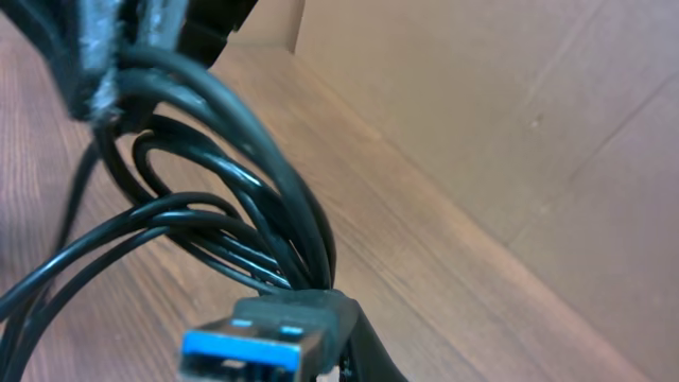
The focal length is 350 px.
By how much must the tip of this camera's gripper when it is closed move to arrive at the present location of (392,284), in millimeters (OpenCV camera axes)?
(84, 109, 424)

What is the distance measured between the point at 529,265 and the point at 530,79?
334 mm

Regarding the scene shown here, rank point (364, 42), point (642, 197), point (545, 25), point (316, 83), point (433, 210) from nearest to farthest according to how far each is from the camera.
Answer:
point (642, 197)
point (545, 25)
point (433, 210)
point (364, 42)
point (316, 83)

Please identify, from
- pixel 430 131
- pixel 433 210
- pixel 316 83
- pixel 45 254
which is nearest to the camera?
pixel 45 254

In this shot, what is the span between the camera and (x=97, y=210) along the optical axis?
0.47 metres

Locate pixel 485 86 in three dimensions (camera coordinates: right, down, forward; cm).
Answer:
(27.7, -19.2, 63.9)

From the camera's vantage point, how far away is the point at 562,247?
58.4cm

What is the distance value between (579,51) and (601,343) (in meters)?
0.46

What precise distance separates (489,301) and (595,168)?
0.869ft

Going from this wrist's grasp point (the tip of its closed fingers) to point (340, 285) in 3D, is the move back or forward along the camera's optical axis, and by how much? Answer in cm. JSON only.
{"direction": "forward", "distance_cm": 39.6}

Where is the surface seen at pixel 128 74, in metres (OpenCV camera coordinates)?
(-0.042, -0.023, 0.068)

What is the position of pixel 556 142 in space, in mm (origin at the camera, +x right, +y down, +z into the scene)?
(363, -77, 564)

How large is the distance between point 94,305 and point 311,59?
852mm

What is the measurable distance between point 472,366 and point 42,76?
896 mm

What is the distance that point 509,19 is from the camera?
0.59 metres

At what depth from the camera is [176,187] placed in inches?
21.35

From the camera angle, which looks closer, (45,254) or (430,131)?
(45,254)

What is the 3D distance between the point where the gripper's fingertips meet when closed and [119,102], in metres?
0.07

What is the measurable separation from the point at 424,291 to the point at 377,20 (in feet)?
2.05

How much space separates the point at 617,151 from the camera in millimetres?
504

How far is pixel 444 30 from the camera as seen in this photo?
0.68 metres

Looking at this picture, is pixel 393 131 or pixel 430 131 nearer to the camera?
pixel 430 131

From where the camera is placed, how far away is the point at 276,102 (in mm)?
831

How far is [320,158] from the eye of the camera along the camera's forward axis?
2.323ft

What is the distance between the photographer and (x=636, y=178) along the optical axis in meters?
0.49

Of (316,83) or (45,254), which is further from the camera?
(316,83)

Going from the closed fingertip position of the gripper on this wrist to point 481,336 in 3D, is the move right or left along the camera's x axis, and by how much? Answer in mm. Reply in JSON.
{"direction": "right", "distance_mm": 208}
